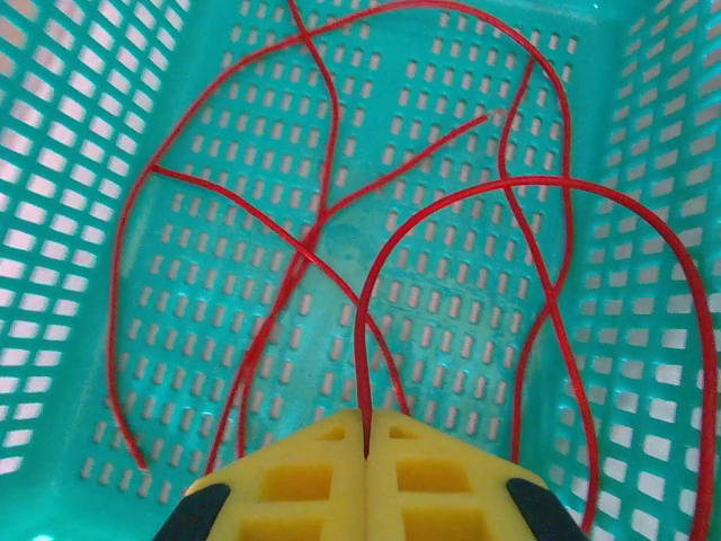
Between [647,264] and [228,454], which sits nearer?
[647,264]

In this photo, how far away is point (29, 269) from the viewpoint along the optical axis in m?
0.163

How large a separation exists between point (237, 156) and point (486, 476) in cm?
18.2

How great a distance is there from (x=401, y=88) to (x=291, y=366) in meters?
0.138

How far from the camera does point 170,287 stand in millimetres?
198

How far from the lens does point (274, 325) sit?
193 millimetres

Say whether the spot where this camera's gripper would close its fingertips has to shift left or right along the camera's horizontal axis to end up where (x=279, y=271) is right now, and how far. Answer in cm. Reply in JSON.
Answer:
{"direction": "left", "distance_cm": 3.8}

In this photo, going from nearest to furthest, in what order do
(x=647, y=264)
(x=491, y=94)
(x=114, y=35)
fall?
(x=647, y=264), (x=114, y=35), (x=491, y=94)

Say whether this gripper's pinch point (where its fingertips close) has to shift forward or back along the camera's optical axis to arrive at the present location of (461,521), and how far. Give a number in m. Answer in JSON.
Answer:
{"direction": "back", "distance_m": 0.034}

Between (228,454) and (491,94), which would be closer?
(228,454)

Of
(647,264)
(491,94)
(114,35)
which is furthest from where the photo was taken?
(491,94)

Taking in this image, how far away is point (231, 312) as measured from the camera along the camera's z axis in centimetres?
19.5

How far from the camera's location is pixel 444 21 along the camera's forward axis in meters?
0.215

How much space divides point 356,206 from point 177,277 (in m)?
0.087

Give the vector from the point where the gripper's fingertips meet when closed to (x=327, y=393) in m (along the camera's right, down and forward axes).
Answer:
(-0.016, 0.018, 0.094)

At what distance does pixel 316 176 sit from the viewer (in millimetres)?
204

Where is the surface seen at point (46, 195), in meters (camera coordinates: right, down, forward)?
(-0.117, -0.028, 0.163)

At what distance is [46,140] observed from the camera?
15.9 cm

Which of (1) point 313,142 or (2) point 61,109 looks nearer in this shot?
(2) point 61,109

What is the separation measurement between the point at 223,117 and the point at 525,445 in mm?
199

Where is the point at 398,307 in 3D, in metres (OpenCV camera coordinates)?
(0.016, 0.016, 0.192)

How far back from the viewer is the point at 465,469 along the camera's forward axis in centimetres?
6.8

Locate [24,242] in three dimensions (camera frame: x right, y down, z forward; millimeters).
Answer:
(-123, -10, 160)

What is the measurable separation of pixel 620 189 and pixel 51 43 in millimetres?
217

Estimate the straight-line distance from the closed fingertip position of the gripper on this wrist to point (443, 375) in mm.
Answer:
100

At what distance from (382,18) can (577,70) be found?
0.316ft

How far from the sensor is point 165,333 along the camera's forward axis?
0.195 metres
